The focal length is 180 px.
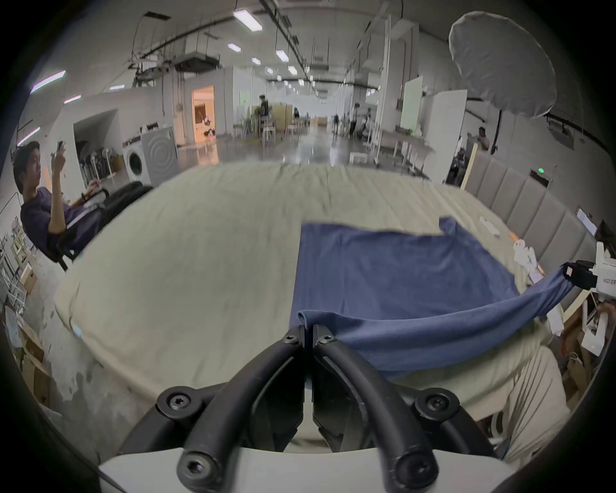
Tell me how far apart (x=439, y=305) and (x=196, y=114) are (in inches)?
333.89

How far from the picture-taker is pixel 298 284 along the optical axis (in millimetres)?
330

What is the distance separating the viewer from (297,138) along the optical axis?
202.93 inches

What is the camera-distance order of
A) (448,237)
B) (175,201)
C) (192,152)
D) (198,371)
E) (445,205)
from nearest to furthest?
(198,371) < (448,237) < (175,201) < (445,205) < (192,152)

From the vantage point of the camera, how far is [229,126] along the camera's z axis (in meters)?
5.365

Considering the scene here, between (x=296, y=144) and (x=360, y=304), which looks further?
(x=296, y=144)

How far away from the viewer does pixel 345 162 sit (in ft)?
10.089

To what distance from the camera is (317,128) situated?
614.0 centimetres

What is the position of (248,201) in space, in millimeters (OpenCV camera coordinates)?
(-200, -154, 580)

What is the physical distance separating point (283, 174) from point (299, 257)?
576mm

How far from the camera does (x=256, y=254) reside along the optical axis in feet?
1.268

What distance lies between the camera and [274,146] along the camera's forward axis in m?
4.099

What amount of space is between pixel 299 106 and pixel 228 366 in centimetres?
794.3

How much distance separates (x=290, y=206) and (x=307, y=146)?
4.282 m

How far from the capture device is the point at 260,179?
2.477 feet

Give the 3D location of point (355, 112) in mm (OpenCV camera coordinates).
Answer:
(1812, -5189, 5672)

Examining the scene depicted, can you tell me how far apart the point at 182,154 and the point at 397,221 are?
582.5 centimetres

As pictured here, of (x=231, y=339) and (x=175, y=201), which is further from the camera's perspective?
(x=175, y=201)

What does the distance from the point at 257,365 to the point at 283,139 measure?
5969 millimetres

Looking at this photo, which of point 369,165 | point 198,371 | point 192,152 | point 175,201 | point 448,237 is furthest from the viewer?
point 192,152

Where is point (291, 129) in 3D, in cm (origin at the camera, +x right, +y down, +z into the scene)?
(-59.0, -413.4, 555.3)

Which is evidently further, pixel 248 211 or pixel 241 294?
pixel 248 211

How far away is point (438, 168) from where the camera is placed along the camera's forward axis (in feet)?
7.884
